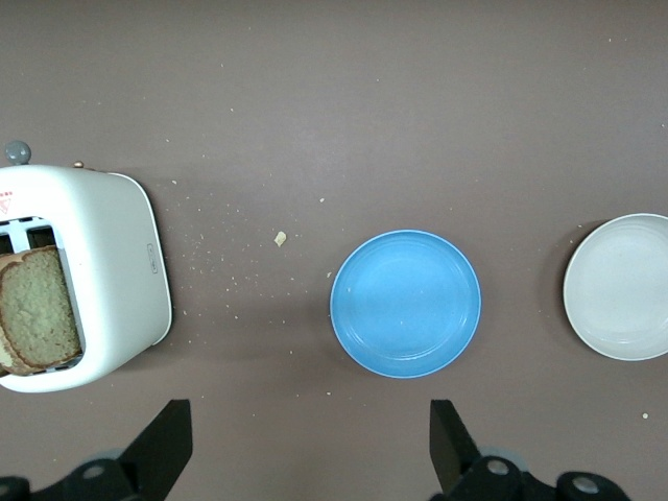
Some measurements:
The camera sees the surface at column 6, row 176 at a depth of 0.373 metres.
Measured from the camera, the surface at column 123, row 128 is 0.525 metres away.
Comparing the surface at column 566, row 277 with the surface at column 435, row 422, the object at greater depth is the surface at column 566, row 277.
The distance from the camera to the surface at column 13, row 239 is 0.382 metres.
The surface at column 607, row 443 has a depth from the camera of 0.579 metres.
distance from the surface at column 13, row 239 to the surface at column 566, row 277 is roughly 0.635 metres
